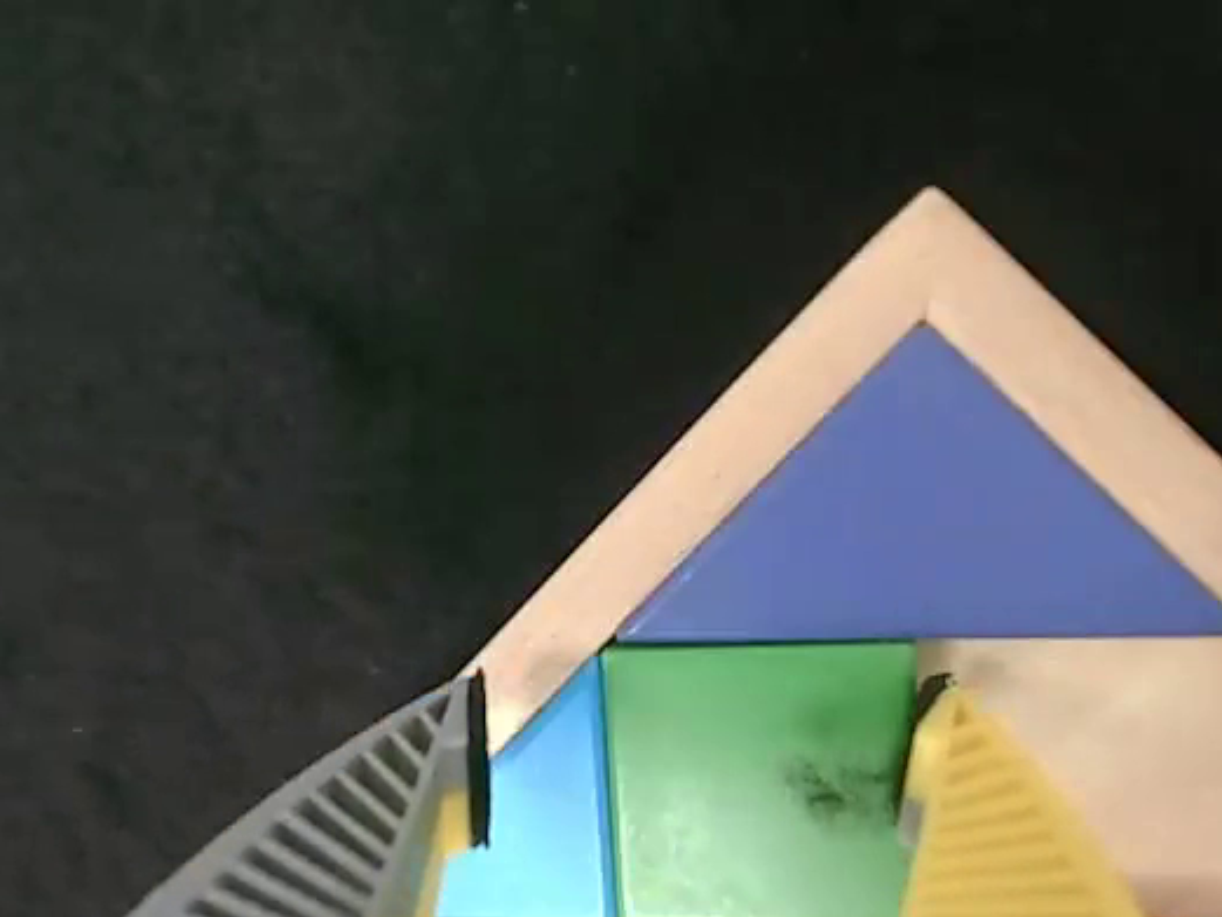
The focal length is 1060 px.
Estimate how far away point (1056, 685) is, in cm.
12.3
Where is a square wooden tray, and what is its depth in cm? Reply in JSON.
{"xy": [725, 465], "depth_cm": 12.1}
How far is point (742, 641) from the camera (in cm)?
12.6
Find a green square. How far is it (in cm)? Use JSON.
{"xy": [761, 786], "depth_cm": 12.8}
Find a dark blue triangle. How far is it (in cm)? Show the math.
Position in the image: (913, 528)
Endpoints: (923, 327), (927, 636)
Size in pixels = √((927 - 923)² + (636 - 327)²) = 309 px
Real size ≈ 3.5 cm
Distance = focal length × real size / size in pixels = 1060 × 3.5 / 309 = 12.0 cm
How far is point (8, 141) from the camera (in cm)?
13.0
